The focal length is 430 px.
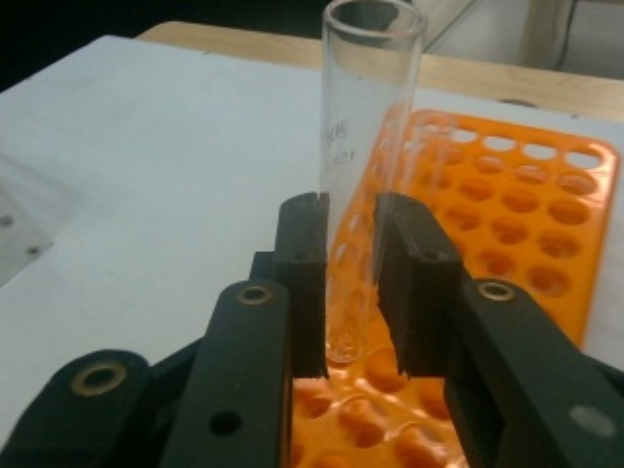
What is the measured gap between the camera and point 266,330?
6.5 centimetres

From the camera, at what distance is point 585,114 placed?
36.0 cm

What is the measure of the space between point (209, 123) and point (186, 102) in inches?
2.18

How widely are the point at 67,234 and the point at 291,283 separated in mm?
308

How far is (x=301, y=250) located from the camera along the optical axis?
0.268 ft

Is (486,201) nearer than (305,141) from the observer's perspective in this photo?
Yes

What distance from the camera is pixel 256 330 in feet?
0.212

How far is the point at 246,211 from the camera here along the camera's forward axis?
12.31 inches

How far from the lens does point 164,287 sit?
277 mm

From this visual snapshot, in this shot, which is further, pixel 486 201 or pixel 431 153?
pixel 431 153

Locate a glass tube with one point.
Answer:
[361, 147]

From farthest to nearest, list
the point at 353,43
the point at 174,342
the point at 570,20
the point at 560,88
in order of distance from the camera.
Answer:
the point at 570,20 > the point at 560,88 > the point at 174,342 > the point at 353,43

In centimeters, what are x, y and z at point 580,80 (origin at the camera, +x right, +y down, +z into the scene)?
(25.5, -14.5, 39.5)

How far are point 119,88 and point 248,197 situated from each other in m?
0.267

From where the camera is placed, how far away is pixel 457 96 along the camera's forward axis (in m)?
0.372

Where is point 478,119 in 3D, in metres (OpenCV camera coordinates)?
(0.106, -0.072, 0.265)

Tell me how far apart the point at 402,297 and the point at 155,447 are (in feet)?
0.157

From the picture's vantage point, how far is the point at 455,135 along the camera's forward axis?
26.2 cm
